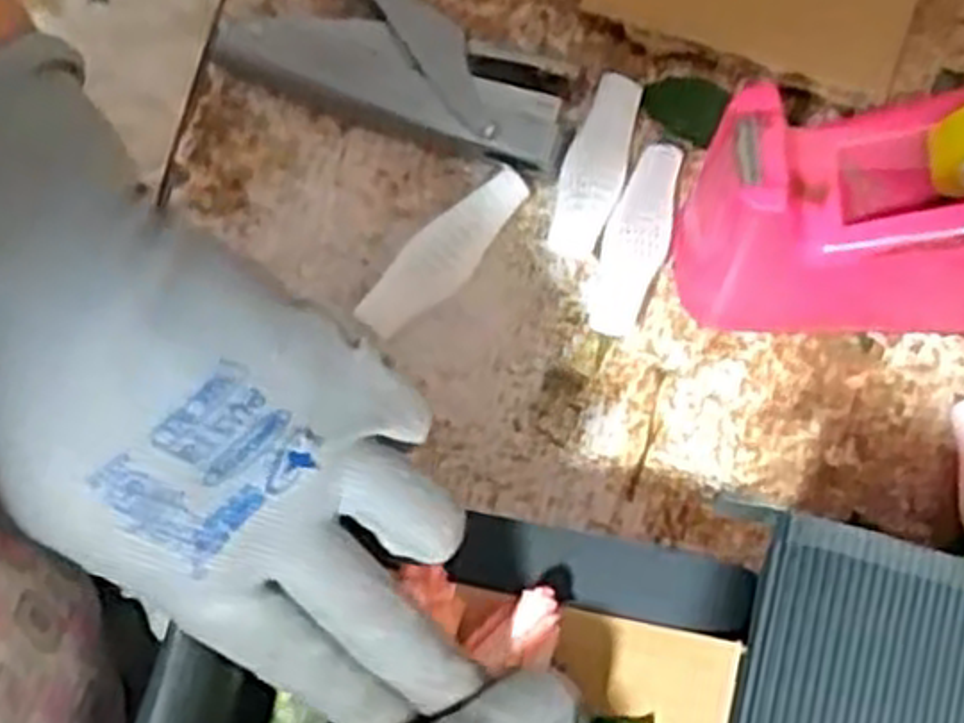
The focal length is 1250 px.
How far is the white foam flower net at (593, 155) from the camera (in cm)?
54.1
